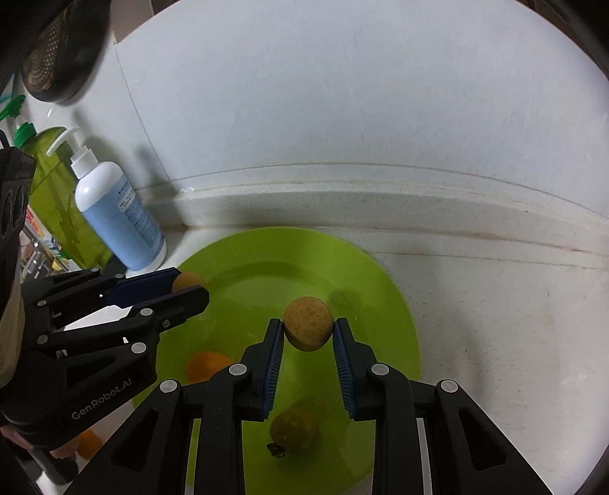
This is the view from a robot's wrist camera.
Operator: Estimate how far from the lens the spot at (286, 378) is. A rough figure will do.
Robot: 14 cm.
Operator: What's the range from the camera to the spot at (370, 378)? A rough figure will do.
Robot: 7 cm.
Operator: i need the depth for the spot at (318, 131)
A rough figure will do.
Robot: 17 cm.
